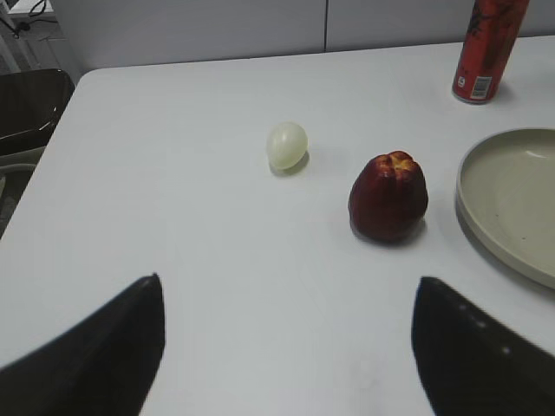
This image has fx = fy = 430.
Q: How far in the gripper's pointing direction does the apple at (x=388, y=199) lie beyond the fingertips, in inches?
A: 10.2in or so.
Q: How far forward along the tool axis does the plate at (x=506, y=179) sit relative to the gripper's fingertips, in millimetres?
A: Still 347mm.
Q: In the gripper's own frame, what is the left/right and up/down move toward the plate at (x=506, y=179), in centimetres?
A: The gripper should go 24.6cm right and 8.2cm down.
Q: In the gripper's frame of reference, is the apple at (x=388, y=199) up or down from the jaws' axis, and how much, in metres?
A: Go 0.071m down.
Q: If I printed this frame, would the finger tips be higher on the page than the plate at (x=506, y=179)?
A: No.
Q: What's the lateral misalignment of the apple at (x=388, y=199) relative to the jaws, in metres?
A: 0.096m right, approximately.
